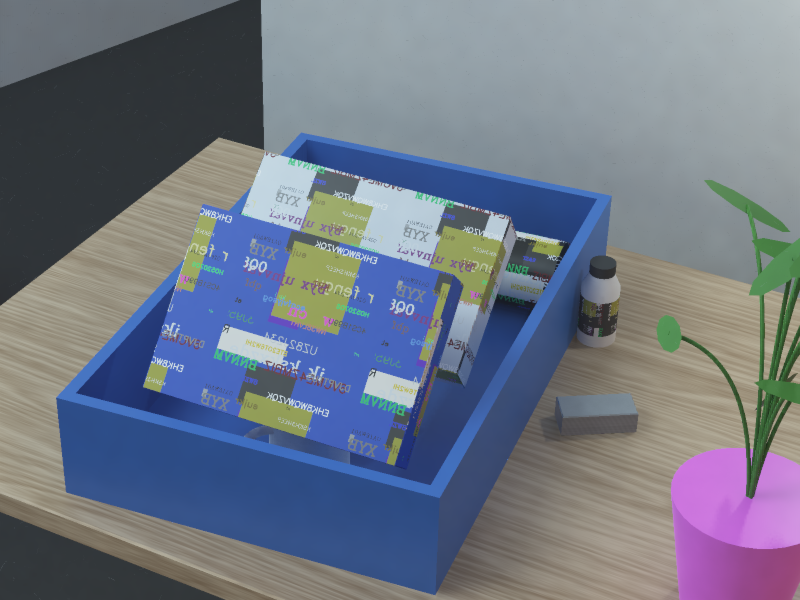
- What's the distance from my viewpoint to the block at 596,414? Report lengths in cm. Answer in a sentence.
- The camera is 189 cm from the block at 596,414.
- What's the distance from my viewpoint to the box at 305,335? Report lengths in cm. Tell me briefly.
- Approximately 172 cm.
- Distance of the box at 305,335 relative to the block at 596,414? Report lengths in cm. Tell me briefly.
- Looks like 36 cm.
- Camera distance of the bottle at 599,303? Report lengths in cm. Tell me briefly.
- Close to 201 cm.
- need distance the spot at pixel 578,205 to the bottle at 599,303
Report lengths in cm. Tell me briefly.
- Roughly 15 cm.
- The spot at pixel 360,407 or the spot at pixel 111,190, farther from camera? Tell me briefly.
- The spot at pixel 111,190, by depth.
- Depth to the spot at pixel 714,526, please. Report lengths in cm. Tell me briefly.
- Looks like 158 cm.
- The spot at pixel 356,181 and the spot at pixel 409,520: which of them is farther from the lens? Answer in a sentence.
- The spot at pixel 356,181, it's more distant.
